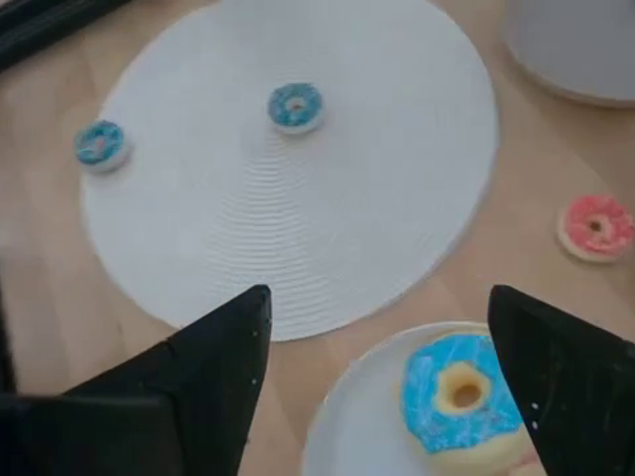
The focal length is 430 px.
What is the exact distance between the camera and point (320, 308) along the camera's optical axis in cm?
31.5

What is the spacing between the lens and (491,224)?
308mm

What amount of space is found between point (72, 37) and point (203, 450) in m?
0.567

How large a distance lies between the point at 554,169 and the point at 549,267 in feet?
0.257

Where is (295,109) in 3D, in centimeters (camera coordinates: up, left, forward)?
(10.9, 1.8, 36.3)

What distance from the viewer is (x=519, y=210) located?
306mm

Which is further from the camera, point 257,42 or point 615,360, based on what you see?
point 257,42

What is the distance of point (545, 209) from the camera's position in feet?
0.988

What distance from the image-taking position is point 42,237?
40.7cm

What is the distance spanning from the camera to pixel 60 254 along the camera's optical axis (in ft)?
1.298

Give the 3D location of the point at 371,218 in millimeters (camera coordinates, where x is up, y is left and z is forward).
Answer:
(15, -42, 331)

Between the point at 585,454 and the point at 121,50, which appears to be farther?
the point at 121,50

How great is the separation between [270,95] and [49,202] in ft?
0.772

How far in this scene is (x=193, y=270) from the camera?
1.159ft

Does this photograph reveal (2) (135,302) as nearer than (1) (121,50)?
Yes

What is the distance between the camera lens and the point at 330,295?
1.042ft

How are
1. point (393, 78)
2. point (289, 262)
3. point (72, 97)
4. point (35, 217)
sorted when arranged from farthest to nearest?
1. point (72, 97)
2. point (35, 217)
3. point (393, 78)
4. point (289, 262)

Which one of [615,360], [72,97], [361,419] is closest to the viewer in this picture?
[615,360]

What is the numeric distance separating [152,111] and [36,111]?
143 millimetres

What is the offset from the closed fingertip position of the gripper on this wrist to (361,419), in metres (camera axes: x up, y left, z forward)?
(-0.100, -0.011, 0.168)

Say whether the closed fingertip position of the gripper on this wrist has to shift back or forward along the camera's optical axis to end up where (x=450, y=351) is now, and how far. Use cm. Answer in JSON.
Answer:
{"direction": "forward", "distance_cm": 14.6}

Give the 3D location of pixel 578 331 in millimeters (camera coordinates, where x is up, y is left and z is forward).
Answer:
(-18, -49, 77)

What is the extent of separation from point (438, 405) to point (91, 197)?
350mm

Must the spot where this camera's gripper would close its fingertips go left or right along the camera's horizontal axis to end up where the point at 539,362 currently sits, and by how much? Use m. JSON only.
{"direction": "right", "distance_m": 0.027}

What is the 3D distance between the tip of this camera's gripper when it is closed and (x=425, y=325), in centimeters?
17.3

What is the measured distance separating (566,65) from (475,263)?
187 millimetres

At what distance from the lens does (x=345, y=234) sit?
33.2 cm
